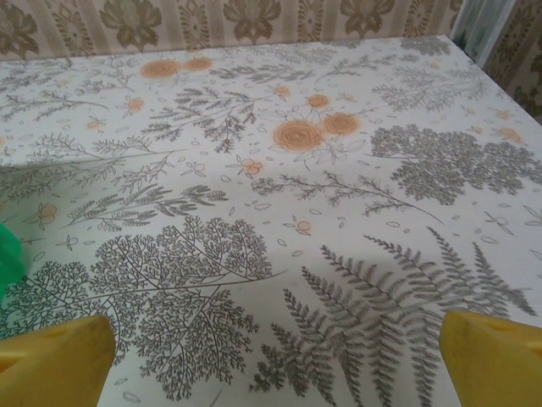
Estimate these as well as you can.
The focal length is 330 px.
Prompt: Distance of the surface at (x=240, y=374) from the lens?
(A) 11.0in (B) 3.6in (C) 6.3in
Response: C

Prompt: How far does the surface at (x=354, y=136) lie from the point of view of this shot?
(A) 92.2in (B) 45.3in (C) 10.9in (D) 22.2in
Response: C

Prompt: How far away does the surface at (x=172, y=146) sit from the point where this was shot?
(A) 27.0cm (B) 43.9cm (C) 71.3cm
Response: A

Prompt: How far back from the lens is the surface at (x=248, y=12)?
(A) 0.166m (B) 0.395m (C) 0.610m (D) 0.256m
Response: B

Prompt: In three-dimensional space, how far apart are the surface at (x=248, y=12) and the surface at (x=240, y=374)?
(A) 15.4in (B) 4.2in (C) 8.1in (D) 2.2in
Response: A

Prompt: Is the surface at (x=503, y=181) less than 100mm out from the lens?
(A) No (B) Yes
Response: A

